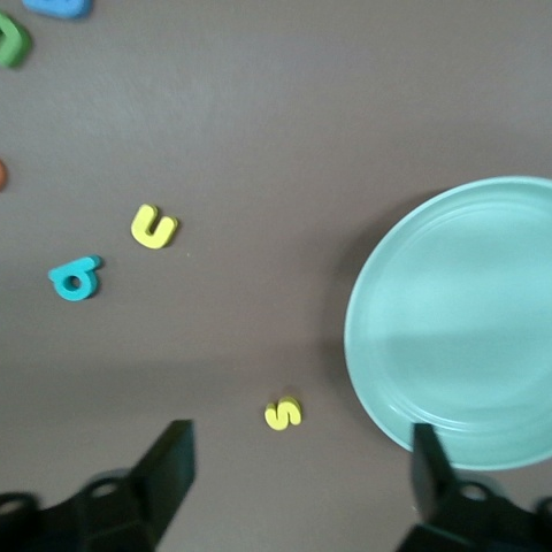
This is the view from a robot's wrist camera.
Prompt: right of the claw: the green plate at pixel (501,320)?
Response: Yes

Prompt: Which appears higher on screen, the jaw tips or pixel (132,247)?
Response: Pixel (132,247)

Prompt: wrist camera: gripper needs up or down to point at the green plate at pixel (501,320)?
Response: Up

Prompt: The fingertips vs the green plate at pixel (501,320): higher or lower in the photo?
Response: Lower

